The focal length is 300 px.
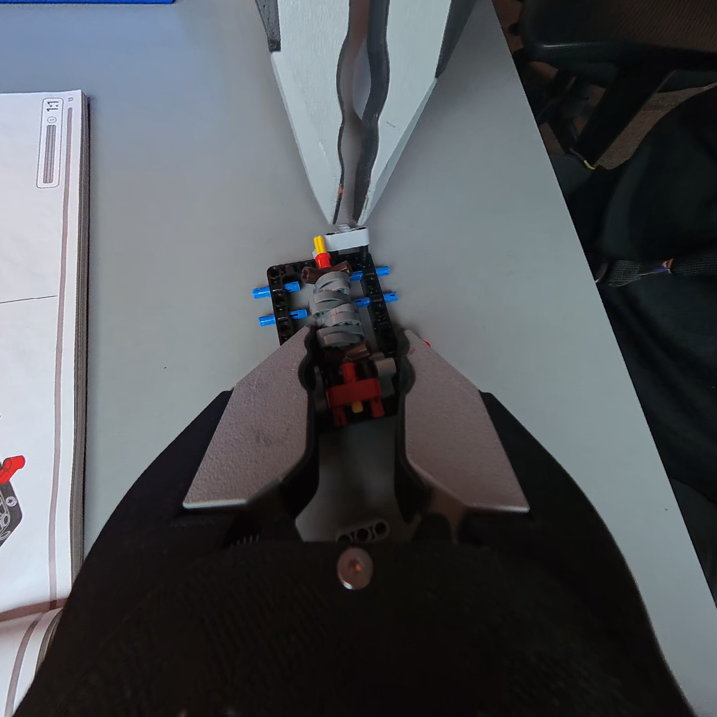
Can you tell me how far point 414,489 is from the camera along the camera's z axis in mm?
71

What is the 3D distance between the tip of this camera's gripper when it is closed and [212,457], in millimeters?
95

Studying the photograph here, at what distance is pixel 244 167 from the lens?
0.18 metres

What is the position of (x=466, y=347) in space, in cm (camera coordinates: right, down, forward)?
(5.9, -0.6, 16.3)

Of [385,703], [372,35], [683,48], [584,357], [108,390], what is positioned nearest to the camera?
[385,703]

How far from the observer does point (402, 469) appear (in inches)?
2.90

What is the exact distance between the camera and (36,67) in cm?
18.3

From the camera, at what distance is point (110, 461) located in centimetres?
13.3

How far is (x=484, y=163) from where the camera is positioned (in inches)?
7.77

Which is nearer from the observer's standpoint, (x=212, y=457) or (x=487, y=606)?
(x=487, y=606)

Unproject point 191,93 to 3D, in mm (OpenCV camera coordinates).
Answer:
(-106, -167, 190)

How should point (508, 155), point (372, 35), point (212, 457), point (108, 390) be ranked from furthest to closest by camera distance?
point (508, 155) > point (108, 390) > point (372, 35) > point (212, 457)

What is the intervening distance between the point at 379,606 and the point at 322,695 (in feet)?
0.04

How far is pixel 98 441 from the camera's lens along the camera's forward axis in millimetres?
135

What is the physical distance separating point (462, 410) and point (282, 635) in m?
0.07

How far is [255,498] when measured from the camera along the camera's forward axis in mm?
64

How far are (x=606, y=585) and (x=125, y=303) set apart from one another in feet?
0.66

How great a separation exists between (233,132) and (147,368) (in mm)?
151

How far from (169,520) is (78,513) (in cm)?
10.7

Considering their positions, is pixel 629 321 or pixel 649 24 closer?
pixel 629 321

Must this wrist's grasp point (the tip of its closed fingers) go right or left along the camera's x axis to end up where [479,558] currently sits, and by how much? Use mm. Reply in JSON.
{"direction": "right", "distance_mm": 21}

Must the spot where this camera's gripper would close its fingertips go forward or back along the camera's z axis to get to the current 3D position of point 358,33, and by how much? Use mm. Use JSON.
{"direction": "forward", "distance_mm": 53}

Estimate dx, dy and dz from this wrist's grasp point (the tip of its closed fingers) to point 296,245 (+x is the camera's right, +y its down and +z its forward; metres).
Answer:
(-0.034, -0.048, 0.017)

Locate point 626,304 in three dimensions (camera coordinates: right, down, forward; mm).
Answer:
(188, -38, 211)

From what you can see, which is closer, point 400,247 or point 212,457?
point 212,457

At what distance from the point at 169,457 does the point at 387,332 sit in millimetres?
108

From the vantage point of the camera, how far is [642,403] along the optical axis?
0.23m
